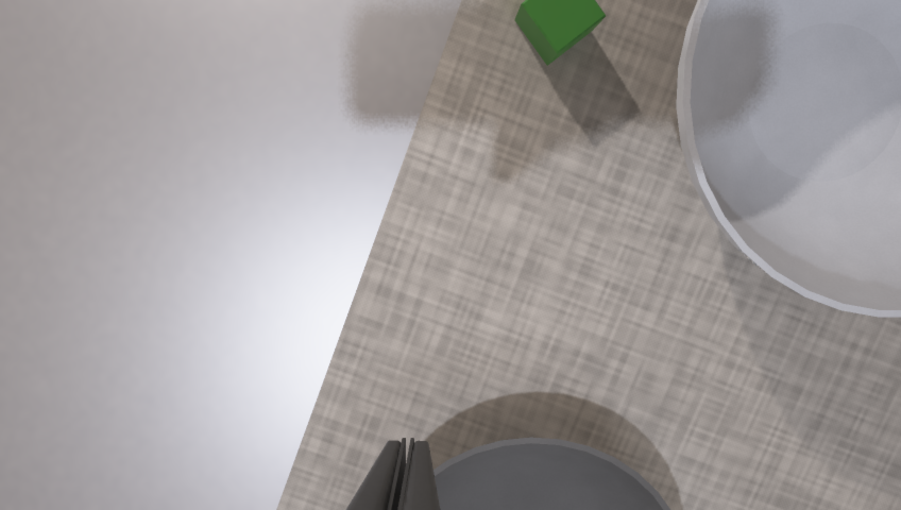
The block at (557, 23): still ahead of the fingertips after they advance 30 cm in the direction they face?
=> No.
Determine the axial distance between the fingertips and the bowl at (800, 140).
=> About 19.6 cm.
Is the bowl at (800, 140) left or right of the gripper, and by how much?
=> My estimate is 18.3 cm right.
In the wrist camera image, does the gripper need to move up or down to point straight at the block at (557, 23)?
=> The gripper should go up.
